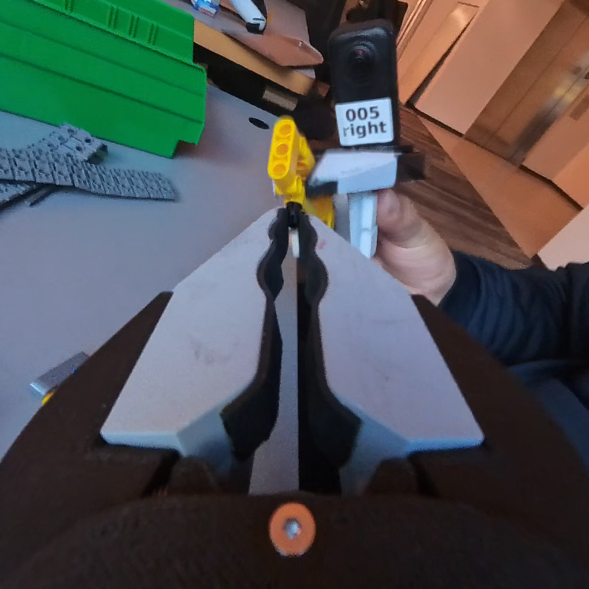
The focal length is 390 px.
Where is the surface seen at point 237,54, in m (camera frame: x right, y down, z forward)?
(-0.091, -0.385, 0.588)

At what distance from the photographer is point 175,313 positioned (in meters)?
0.090

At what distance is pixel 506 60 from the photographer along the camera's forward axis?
4640 mm

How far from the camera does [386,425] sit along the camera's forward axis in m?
0.069

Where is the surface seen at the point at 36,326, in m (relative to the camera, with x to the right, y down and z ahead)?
(-0.140, 0.016, 0.216)

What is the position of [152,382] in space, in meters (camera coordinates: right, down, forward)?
(-0.027, 0.016, 0.076)

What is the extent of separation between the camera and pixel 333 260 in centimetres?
10.6

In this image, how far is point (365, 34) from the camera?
23.6 cm

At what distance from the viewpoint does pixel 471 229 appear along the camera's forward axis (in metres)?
3.014

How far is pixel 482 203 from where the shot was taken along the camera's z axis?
3.699 metres

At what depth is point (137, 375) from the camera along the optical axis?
0.252 ft

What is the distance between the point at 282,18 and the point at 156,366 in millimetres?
1185

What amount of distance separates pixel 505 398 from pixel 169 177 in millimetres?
368

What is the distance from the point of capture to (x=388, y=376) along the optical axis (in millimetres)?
77
